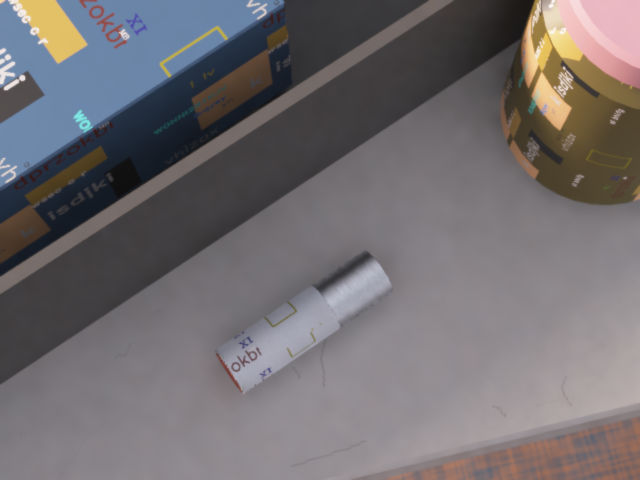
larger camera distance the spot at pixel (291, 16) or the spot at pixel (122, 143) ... The spot at pixel (291, 16).
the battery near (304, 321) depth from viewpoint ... 40 centimeters.
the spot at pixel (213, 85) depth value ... 40 centimeters.
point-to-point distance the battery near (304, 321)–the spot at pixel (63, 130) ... 10 centimeters.
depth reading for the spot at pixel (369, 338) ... 42 centimeters.
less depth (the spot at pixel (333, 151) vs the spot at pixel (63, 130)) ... The spot at pixel (63, 130).
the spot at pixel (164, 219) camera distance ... 38 centimeters.
